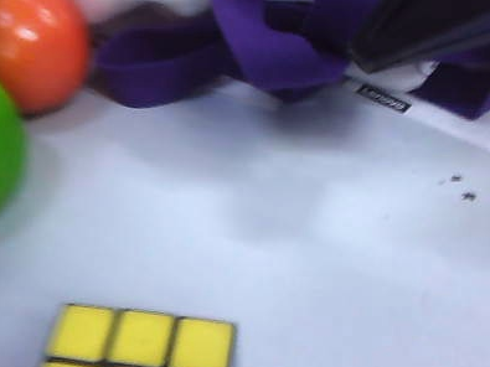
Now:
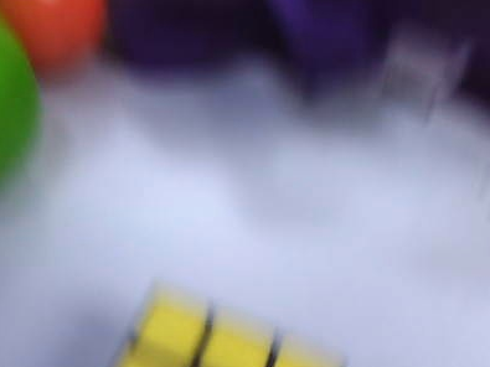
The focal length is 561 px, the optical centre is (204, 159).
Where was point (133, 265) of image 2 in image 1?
[111, 281]
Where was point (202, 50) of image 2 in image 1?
[183, 74]
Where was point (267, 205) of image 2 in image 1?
[239, 217]
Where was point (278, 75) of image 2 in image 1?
[256, 92]
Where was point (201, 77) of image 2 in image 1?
[182, 100]
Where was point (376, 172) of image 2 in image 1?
[348, 179]
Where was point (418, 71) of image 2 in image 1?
[395, 77]
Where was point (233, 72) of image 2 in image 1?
[213, 93]
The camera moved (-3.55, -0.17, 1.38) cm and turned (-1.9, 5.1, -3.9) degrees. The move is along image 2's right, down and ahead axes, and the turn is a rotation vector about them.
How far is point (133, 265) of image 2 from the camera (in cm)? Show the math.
Same point in image 1: (111, 281)
Lens distortion: small
Corrected for the turn = (111, 281) rotated by (1.9, -5.1, 3.9) degrees = (52, 255)
Parallax in x = 52 − 133 = -81 px
Pixels from centre = 52 − 204 = -152 px
Depth = (focal length × move right − pixels from centre × move ahead) / parallax = (561 × (-3.55) − (-152) × 1.38) / (-81) = (-1991.55 − (-209.76)) / (-81) = -1781.79 / (-81) = 22.0 cm
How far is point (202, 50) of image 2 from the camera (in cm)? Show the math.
Same point in image 1: (183, 74)
Lens distortion: small
Corrected for the turn = (183, 74) rotated by (1.9, -5.1, 3.9) degrees = (139, 51)
Parallax in x = 139 − 202 = -63 px
Pixels from centre = 139 − 204 = -65 px
Depth = (focal length × move right − pixels from centre × move ahead) / parallax = (561 × (-3.55) − (-65) × 1.38) / (-63) = (-1991.55 − (-89.7)) / (-63) = -1901.85 / (-63) = 30.2 cm
